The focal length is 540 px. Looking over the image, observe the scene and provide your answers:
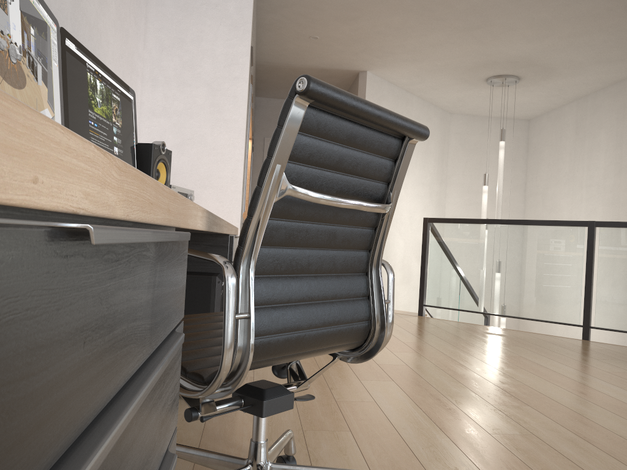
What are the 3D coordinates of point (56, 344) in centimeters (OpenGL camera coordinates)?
(-13, -5, -27)

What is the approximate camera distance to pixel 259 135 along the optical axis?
7.73 m

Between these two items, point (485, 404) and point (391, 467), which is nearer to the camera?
point (391, 467)

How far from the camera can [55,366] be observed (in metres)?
0.27

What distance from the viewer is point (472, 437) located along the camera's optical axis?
6.67 feet

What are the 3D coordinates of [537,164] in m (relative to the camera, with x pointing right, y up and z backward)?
(3.24, 1.01, -7.86)

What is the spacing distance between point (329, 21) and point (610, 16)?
236 centimetres

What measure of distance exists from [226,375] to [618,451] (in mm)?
1701

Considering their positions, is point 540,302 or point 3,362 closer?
point 3,362

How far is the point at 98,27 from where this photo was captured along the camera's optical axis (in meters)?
2.25

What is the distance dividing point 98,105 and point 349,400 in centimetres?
158

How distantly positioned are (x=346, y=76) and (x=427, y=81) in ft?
3.21

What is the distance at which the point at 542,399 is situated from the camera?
2.62 m

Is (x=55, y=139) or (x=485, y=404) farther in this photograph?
(x=485, y=404)

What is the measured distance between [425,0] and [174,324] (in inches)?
172

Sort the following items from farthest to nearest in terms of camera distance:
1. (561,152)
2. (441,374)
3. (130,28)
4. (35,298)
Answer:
(561,152), (441,374), (130,28), (35,298)

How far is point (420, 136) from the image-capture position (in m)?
1.27

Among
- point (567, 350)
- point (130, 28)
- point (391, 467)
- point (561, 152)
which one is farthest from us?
point (561, 152)

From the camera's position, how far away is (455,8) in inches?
178

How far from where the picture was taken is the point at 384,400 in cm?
245

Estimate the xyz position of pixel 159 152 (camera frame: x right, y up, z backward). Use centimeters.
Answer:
(-67, 36, -237)

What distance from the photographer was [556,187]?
7.31m

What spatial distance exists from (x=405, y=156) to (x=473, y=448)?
3.88ft
